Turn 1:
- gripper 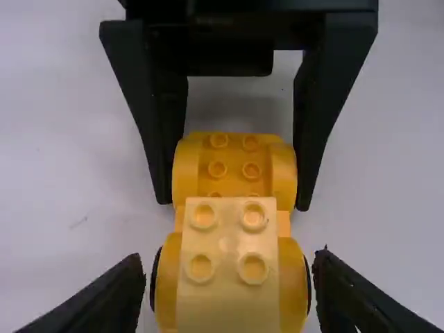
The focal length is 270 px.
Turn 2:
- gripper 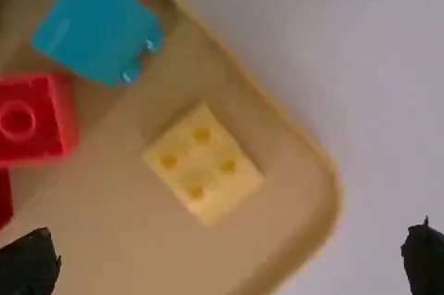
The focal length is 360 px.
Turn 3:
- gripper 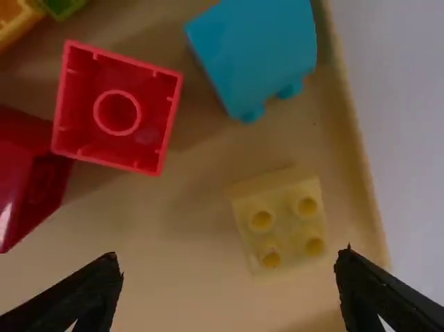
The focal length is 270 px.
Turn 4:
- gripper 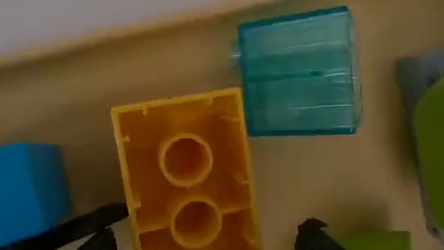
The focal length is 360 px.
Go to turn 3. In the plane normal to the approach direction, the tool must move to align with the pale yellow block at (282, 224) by 2 cm right and 1 cm up.
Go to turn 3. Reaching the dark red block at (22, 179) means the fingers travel 6 cm left, 4 cm up and 1 cm back.
